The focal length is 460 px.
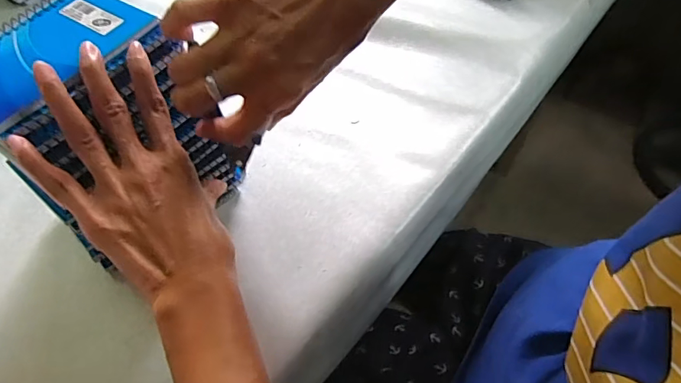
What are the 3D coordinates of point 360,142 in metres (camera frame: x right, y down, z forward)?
(0.019, -0.048, 0.444)

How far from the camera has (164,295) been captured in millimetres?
255

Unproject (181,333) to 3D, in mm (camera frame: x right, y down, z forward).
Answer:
(-86, 77, 243)

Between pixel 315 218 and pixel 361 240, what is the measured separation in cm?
4.6

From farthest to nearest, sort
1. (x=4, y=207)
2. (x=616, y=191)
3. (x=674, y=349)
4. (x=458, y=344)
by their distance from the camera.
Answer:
(x=616, y=191) → (x=458, y=344) → (x=4, y=207) → (x=674, y=349)

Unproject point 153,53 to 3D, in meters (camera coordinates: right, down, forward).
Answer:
(-0.130, -0.096, 0.314)

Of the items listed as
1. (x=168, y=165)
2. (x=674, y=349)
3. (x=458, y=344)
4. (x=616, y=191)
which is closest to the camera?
(x=674, y=349)

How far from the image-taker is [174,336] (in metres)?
0.244

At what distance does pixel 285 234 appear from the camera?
1.251 ft

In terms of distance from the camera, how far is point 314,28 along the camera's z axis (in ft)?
0.849

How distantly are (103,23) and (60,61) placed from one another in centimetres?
4.4

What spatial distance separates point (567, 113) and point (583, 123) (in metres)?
0.065

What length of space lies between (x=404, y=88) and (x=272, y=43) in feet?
0.842

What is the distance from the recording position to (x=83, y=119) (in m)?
0.269

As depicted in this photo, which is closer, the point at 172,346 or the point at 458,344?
the point at 172,346

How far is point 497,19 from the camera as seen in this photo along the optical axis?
21.65 inches

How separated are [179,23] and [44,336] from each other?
257mm

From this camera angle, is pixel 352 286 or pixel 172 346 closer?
pixel 172 346

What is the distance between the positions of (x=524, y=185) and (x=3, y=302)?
1.520m

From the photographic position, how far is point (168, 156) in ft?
0.949

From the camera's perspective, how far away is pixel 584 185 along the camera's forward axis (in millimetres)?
1547

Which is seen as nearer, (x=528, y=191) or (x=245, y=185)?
(x=245, y=185)

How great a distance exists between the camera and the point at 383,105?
472 millimetres
